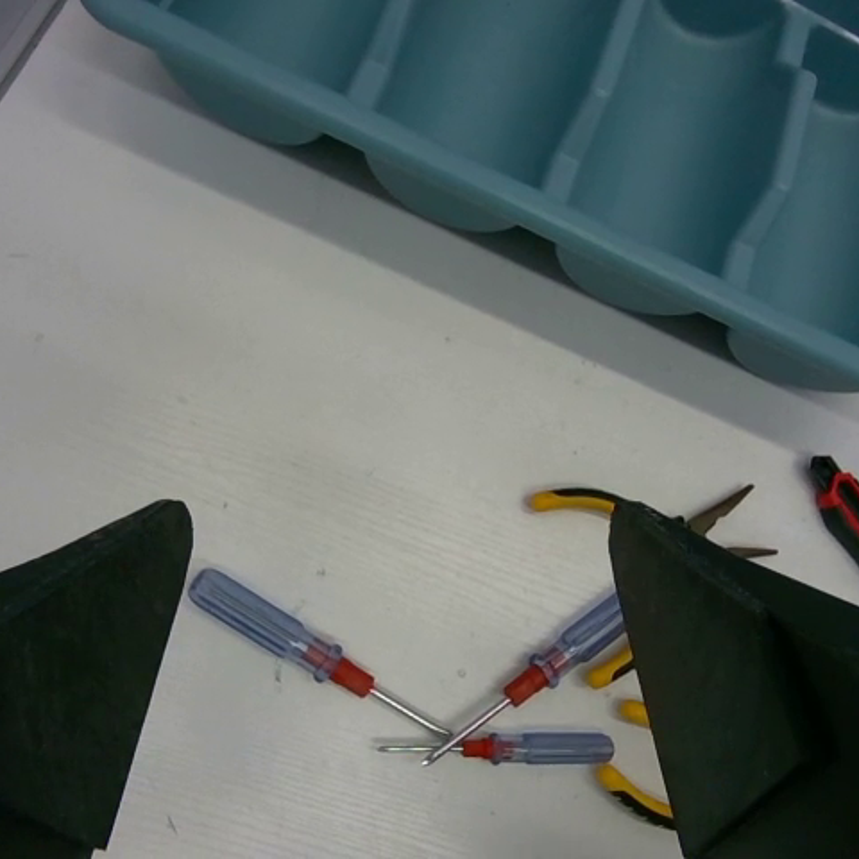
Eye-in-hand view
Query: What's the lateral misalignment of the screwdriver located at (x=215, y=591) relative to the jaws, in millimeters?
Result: Left by 96 millimeters
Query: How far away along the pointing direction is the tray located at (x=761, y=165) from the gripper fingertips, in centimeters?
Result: 31 centimeters
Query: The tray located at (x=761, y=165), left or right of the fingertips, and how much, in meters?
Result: Right by 0.21 meters
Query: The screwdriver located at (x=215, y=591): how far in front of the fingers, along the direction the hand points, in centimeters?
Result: 8 centimeters
